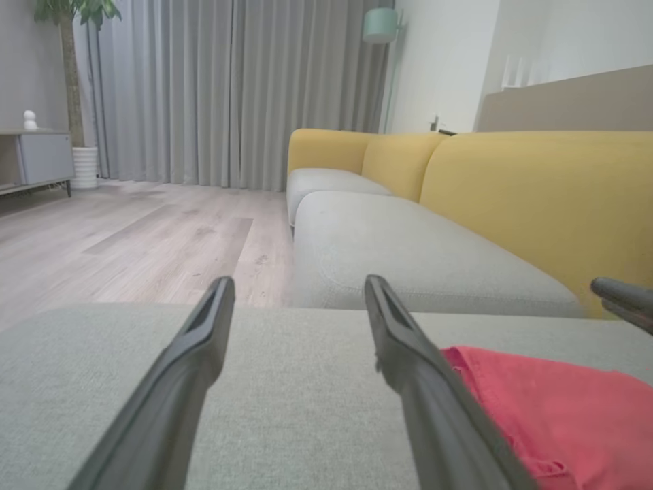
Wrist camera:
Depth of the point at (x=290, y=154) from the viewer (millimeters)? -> 2877 mm.
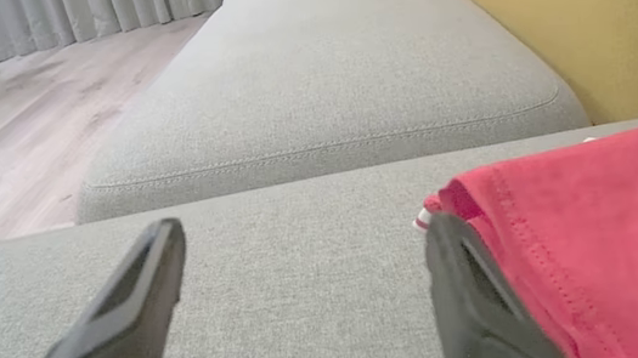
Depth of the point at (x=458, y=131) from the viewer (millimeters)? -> 580 mm.
